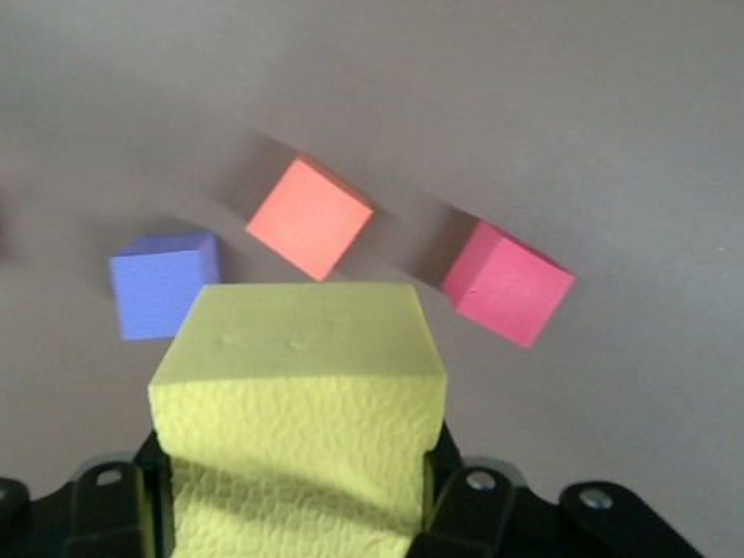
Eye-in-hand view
Which one is less deep in the scene, the yellow block @ (299, 395) or the orange block @ (313, 214)? Answer in a sentence. The yellow block sits closer.
Does the orange block @ (313, 214) surpass 3cm in width? Yes.
The red block @ (500, 284) — depth, in centimeters? Tell me briefly. 42.4cm, roughly.
